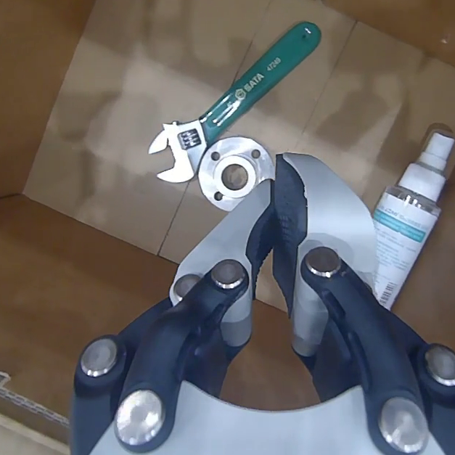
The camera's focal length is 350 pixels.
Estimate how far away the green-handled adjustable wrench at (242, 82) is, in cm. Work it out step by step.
Real size: about 13.1 cm
Edge pixels: (173, 155), (300, 22)
Size in pixels = sqrt((300 - 173)^2 + (155 - 22)^2) = 184 px
Depth = focal length * real size / size in pixels = 350 * 13.1 / 184 = 24.9 cm
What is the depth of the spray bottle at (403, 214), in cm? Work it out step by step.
Real size: about 3.8 cm
Edge pixels: (378, 201), (432, 229)
Size in pixels = sqrt((432 - 378)^2 + (229 - 201)^2) = 61 px
Depth = focal length * real size / size in pixels = 350 * 3.8 / 61 = 21.8 cm
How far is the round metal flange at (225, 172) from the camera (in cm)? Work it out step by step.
Real size: about 5.5 cm
Edge pixels: (202, 191), (261, 146)
Size in pixels = sqrt((261 - 202)^2 + (191 - 146)^2) = 74 px
Depth = focal length * real size / size in pixels = 350 * 5.5 / 74 = 26.0 cm
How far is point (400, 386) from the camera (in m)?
0.062
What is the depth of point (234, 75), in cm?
25.4
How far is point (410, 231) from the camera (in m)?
0.220
